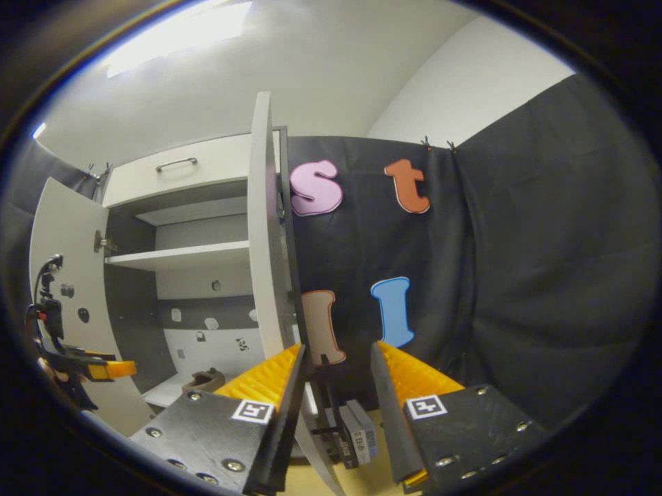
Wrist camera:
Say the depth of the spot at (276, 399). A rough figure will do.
approximately 3 inches
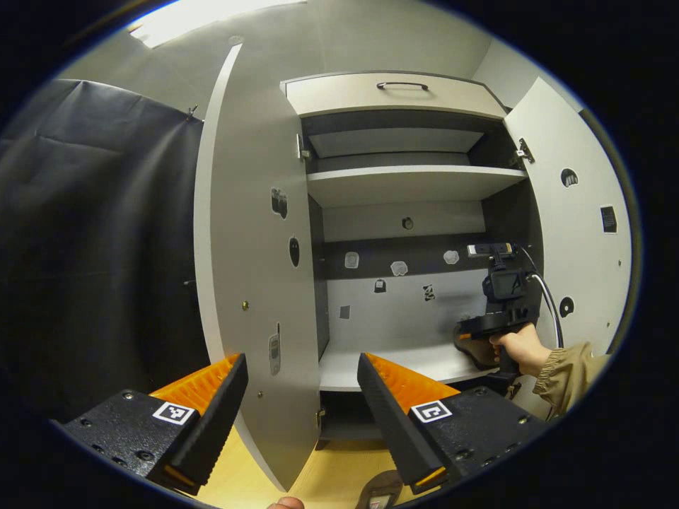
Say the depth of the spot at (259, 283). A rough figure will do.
approximately 7 inches
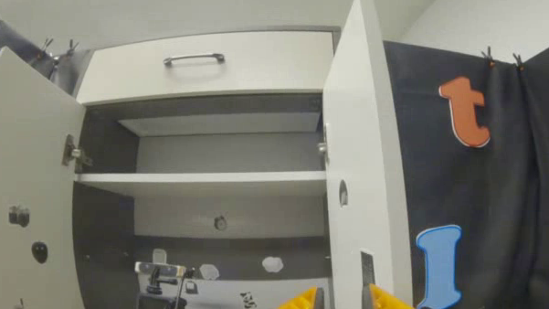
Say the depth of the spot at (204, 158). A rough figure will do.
approximately 30 inches
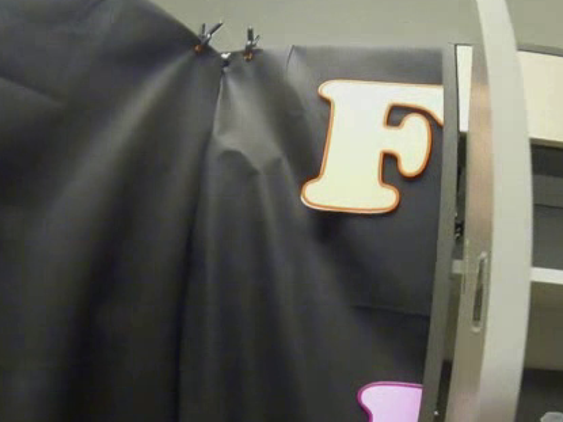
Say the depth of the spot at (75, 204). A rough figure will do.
approximately 21 inches
